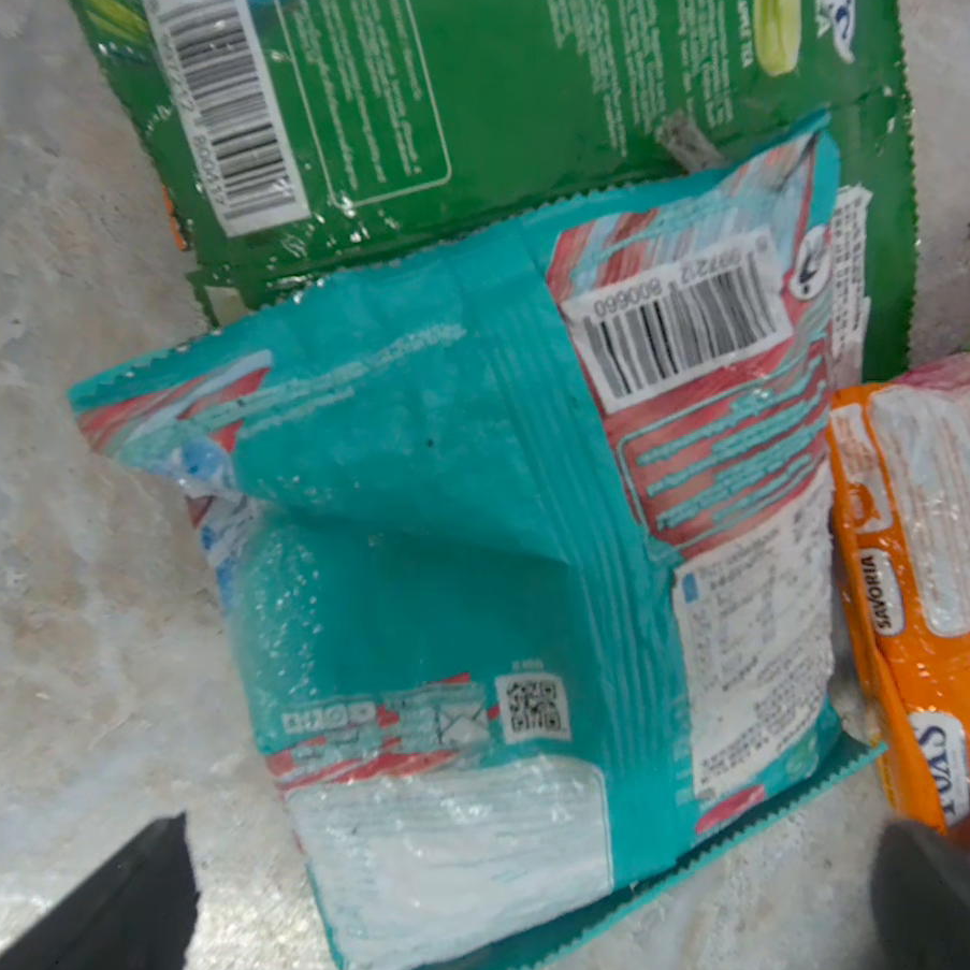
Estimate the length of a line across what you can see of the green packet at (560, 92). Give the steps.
Actual size ≈ 16.7 cm
Edges: (115, 92), (907, 92)
Apparent size = 907 - 115 = 792 px
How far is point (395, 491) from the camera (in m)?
0.109
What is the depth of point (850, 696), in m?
0.202
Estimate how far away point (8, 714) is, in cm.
14.7
